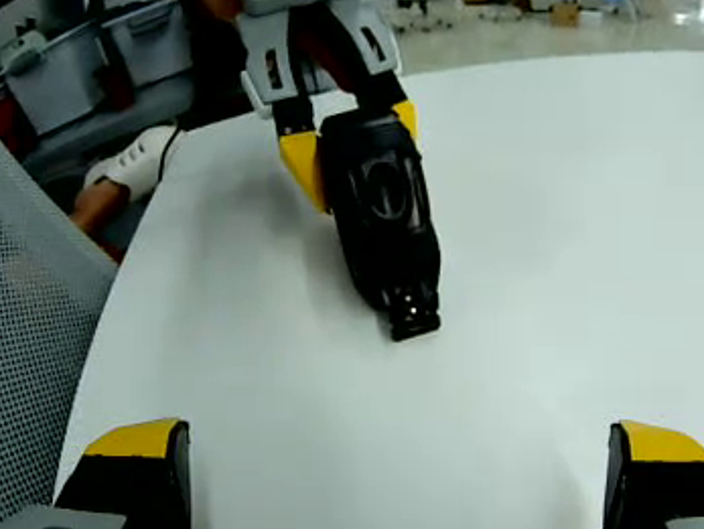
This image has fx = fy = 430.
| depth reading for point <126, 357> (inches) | 9.1 |
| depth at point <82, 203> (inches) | 34.5 |
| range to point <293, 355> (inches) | 8.5 |
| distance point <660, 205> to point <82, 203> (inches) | 42.3 |
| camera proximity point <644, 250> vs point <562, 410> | point <562, 410> |
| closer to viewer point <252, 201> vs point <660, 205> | point <660, 205> |
